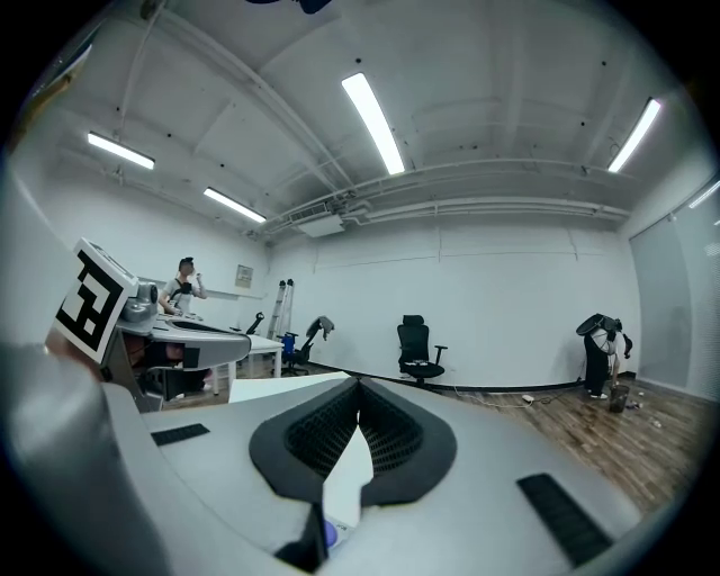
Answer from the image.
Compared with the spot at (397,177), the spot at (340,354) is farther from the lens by 1.9 feet.
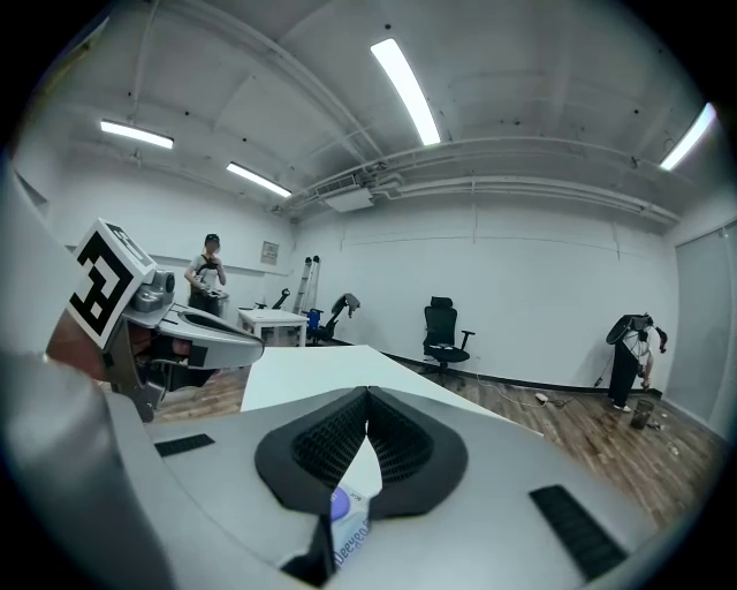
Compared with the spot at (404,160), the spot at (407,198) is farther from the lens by 1.9 feet.
